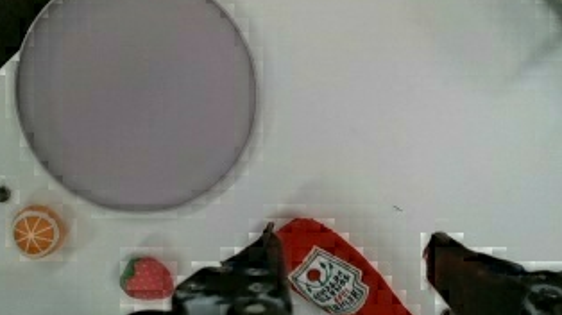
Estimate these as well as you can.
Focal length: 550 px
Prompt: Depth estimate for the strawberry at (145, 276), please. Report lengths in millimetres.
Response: 575 mm

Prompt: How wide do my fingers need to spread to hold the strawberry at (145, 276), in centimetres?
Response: 5.4 cm

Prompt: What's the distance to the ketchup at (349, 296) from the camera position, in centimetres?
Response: 56.5 cm

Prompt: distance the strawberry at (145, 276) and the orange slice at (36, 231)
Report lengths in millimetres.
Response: 121 mm

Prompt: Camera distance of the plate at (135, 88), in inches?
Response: 21.2 in

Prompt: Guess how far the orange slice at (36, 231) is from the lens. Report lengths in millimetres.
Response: 570 mm

